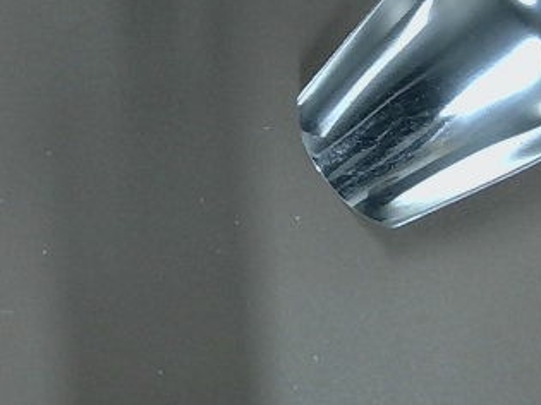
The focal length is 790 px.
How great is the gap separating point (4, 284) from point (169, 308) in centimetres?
7.6

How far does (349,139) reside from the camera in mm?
342

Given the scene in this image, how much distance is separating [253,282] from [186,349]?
1.69 inches

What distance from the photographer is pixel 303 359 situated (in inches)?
14.34

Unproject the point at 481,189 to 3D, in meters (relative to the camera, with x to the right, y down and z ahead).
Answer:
(0.089, -0.005, 0.328)

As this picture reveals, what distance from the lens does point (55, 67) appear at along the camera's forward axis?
0.367 meters

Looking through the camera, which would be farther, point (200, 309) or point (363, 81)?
point (200, 309)

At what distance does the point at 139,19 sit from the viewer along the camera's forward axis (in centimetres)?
36.1

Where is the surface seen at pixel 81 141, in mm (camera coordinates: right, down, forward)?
(-84, -28, 369)

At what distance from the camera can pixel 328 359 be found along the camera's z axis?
14.28 inches

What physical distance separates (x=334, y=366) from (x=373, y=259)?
5.1cm

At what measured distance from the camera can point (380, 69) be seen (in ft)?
1.082

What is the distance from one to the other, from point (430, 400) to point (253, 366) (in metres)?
0.081

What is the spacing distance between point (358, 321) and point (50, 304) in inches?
5.47

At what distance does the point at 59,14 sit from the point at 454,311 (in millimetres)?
222

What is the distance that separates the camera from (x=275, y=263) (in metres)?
0.362

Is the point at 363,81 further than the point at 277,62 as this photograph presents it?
No

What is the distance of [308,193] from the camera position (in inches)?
14.08

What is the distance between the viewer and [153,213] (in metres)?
0.367

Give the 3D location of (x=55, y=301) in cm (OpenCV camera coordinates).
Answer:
(-9.6, 4.4, 37.6)

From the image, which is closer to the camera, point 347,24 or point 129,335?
point 347,24
